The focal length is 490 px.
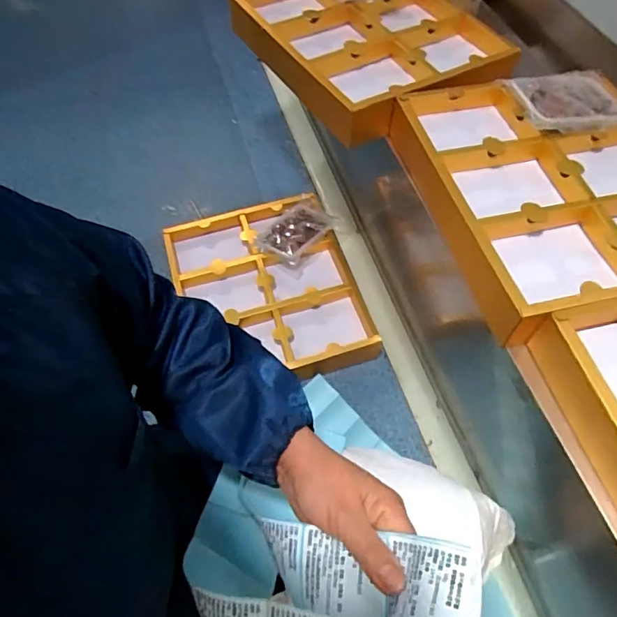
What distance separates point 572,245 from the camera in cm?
69.2

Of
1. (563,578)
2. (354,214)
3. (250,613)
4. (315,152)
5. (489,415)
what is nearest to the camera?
(250,613)

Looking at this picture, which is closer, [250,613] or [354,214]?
[250,613]

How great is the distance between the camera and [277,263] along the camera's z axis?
1.149 meters

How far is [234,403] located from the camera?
0.377 meters

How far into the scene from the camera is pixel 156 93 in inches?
63.81

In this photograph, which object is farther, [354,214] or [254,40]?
[354,214]

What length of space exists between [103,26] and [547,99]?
153.7cm

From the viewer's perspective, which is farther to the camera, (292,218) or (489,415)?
(292,218)

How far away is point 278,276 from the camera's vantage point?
1.146 meters

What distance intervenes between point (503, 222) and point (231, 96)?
1134mm

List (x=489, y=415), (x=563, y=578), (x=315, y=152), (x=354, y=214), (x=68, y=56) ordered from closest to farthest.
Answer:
(x=563, y=578), (x=489, y=415), (x=354, y=214), (x=315, y=152), (x=68, y=56)

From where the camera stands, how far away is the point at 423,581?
0.292 metres

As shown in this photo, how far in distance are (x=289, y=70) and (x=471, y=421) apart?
0.756 meters

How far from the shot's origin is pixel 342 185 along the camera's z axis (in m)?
1.260

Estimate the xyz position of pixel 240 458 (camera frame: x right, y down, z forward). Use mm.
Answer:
(-50, 111, 364)

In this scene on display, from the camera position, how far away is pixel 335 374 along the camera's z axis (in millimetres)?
1045

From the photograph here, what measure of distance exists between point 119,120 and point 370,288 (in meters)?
0.998

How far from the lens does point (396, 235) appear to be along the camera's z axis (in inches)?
47.36

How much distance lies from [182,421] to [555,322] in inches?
17.93

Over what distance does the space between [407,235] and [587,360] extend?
2.144 ft

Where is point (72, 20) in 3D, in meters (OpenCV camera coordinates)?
(-0.798, -0.976, 1.672)

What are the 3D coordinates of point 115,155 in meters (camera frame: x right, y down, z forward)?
(-0.580, -0.459, 1.484)
